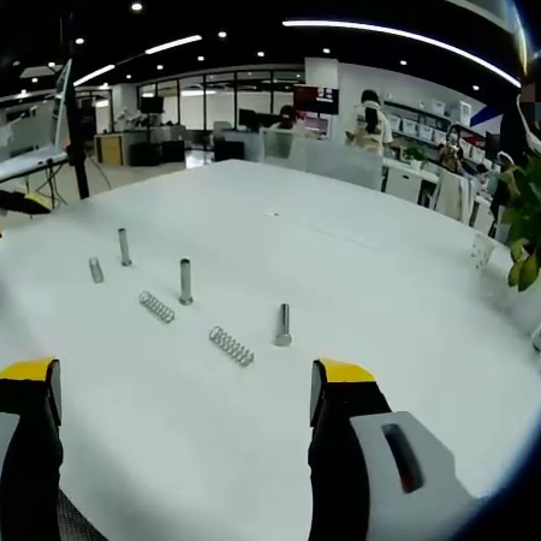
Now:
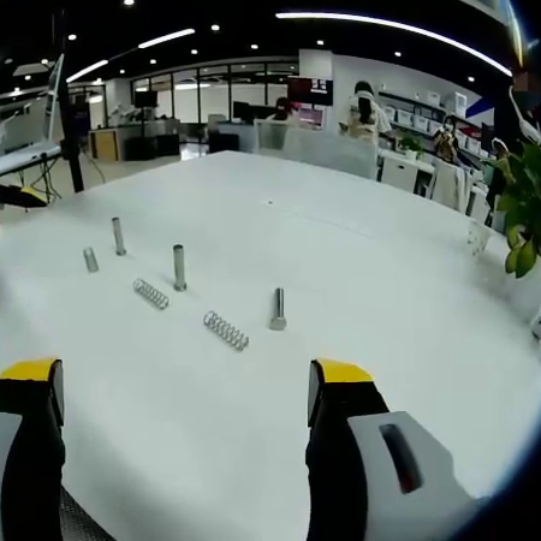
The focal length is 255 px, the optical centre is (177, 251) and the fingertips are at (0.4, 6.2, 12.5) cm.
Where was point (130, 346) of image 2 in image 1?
[135, 359]
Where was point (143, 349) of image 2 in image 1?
[148, 362]
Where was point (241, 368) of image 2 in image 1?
[245, 383]
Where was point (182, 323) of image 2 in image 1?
[187, 338]
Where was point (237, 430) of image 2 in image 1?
[240, 444]
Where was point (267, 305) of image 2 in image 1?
[273, 321]
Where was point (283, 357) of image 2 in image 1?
[287, 373]
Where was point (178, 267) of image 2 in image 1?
[184, 281]
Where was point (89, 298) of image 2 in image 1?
[93, 308]
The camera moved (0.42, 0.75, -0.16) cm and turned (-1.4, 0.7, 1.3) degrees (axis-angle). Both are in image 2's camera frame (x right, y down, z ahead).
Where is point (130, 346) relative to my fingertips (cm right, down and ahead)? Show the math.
Same point in image 1: (135, 359)
Lens distortion: small
Without the rotation = (135, 359) rotated by (1.4, -0.7, -1.3) degrees = (135, 353)
Shift in y = 353 - 346 = 7 px, too small to triangulate
Depth by eye ≈ 23.6 cm
Right of the camera ≈ -4.6 cm
Down from the camera ≈ 9.4 cm
From the fingertips = (right, down, depth) - fingertips = (-4.6, 9.4, 23.6) - (0.4, 6.2, 12.5) = (-5.0, 3.2, 11.1) cm
Would closing now pinch that exact spot? no
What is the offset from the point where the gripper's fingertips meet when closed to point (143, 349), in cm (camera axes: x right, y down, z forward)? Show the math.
Same point in image 1: (148, 362)
Lens distortion: small
Without the rotation = (148, 362) rotated by (1.4, -0.7, -1.3) degrees = (148, 355)
Shift in y = 355 - 349 = 6 px, too small to triangulate
Depth by eye ≈ 23.3 cm
Right of the camera ≈ -3.3 cm
Down from the camera ≈ 9.5 cm
From the fingertips = (right, down, depth) - fingertips = (-3.3, 9.5, 23.3) - (0.4, 6.2, 12.5) = (-3.7, 3.3, 10.8) cm
Would closing now pinch that exact spot? no
